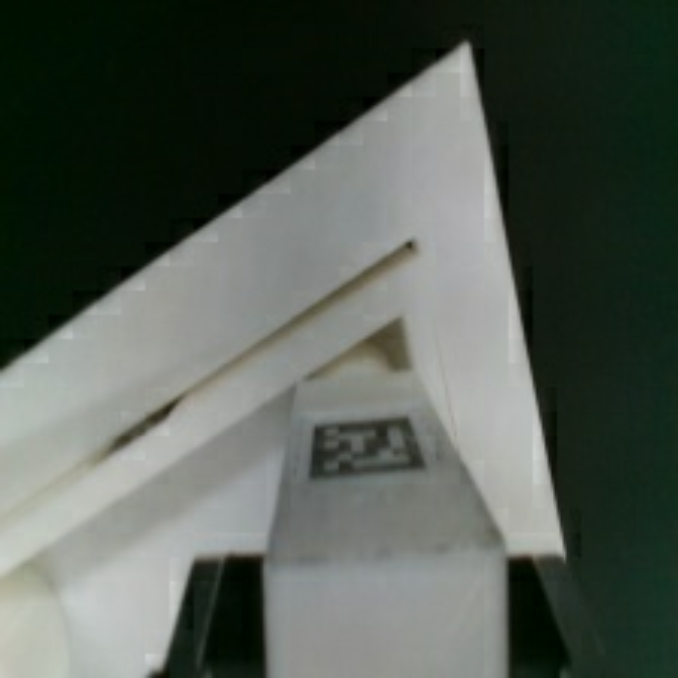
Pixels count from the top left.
[request] Range to pixel (646, 404) in centimeters?
[reply] 14.6 centimetres.
[request] Range to pixel (16, 92) in centimeters?
[reply] 14.4 centimetres.
[request] Range to pixel (116, 422) in centimeters?
[reply] 12.5 centimetres.
